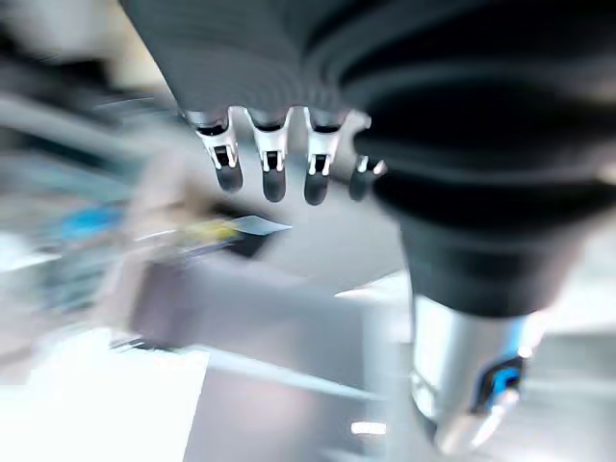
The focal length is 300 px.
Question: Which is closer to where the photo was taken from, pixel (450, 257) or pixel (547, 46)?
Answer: pixel (547, 46)

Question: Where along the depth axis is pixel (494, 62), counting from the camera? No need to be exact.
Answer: 6 cm

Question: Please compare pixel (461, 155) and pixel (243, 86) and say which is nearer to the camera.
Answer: pixel (461, 155)

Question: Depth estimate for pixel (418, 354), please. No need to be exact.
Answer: 20 cm

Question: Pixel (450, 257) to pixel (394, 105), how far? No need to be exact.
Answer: 6 cm

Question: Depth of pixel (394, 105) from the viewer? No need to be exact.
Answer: 9 cm

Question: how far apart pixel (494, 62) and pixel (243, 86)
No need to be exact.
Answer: 11 cm

